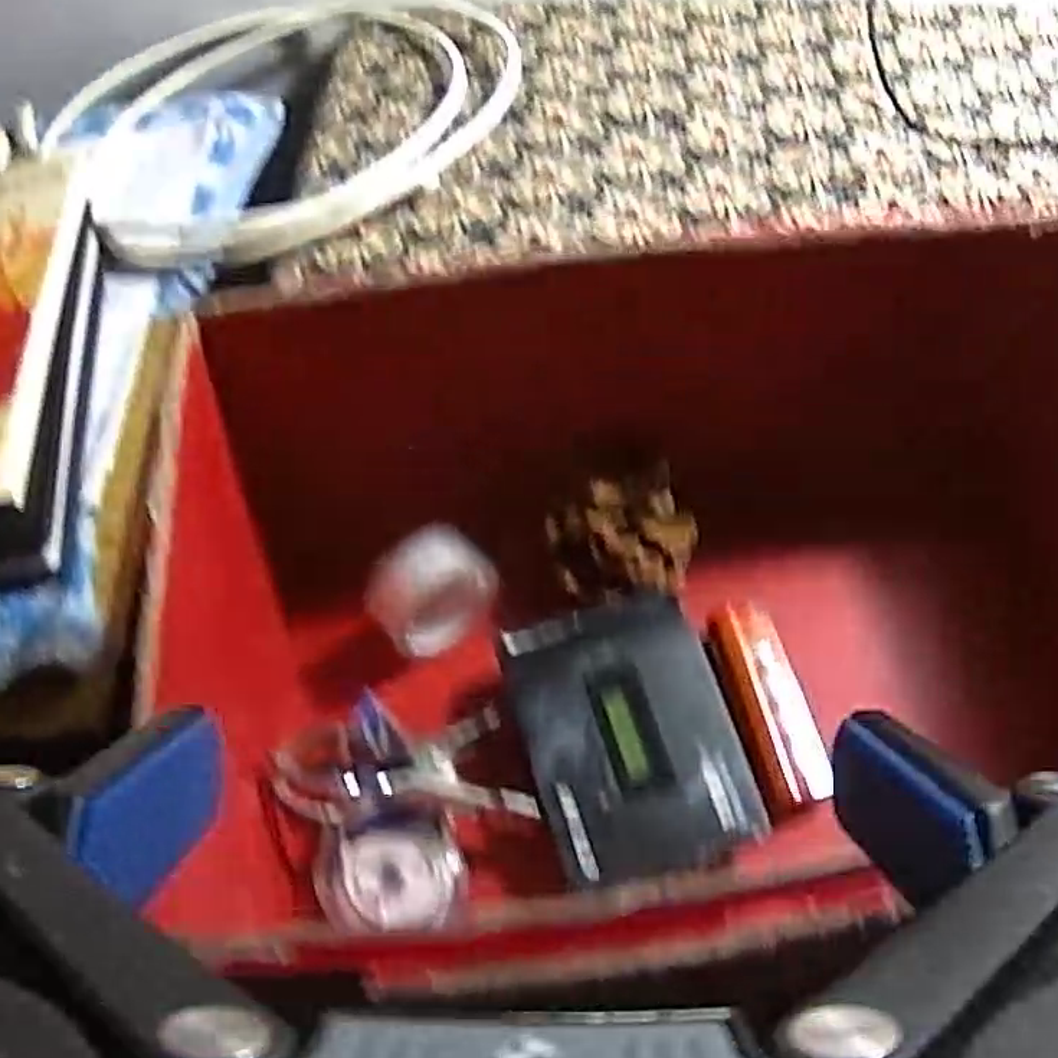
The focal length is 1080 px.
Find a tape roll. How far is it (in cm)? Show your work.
Pixel: (433, 589)
Endpoints: (385, 631), (481, 551)
Apparent span = sqrt((481 - 385)^2 + (631 - 551)^2) = 125 px
Physical span: about 4.0 cm
Depth = focal length * physical span / apparent span = 1080 * 4.0 / 125 = 34.6 cm
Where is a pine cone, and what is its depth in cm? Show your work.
Pixel: (621, 517)
Endpoints: (545, 537), (694, 522)
Apparent span = sqrt((694 - 545)^2 + (537 - 522)^2) = 150 px
Physical span: about 5.0 cm
Depth = focal length * physical span / apparent span = 1080 * 5.0 / 150 = 36.0 cm
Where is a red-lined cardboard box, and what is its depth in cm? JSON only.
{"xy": [862, 370], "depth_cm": 34.4}
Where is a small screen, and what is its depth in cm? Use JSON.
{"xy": [625, 737], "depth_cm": 31.4}
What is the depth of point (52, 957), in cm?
6.5
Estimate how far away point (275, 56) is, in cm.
65.7
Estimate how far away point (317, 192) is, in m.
0.53
